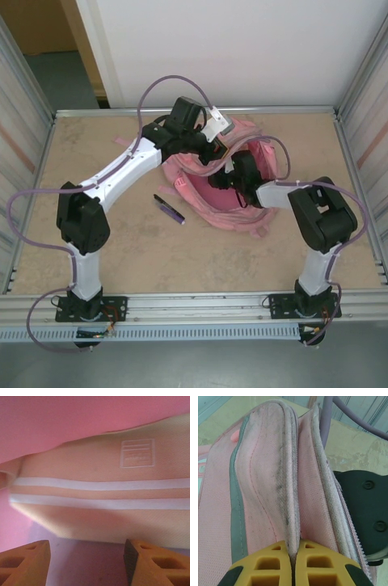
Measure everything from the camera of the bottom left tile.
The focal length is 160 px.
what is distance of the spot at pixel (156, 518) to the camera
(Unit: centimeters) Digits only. 9.2
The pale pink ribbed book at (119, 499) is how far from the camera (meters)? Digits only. 0.100
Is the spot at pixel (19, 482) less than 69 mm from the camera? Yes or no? no
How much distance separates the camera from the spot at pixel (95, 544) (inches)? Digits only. 4.4
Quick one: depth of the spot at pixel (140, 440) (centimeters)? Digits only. 10.3
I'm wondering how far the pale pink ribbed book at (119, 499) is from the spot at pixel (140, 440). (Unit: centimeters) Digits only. 4.1
